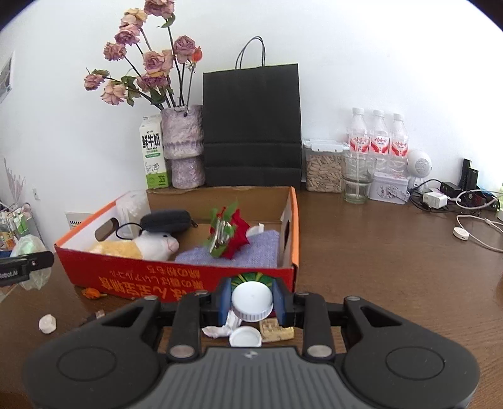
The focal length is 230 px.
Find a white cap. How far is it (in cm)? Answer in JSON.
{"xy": [252, 297], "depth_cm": 12.1}
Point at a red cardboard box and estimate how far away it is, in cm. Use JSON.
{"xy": [271, 206], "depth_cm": 42.1}
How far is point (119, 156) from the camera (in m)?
0.794
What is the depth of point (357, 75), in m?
0.508
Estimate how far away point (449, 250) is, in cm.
31.1
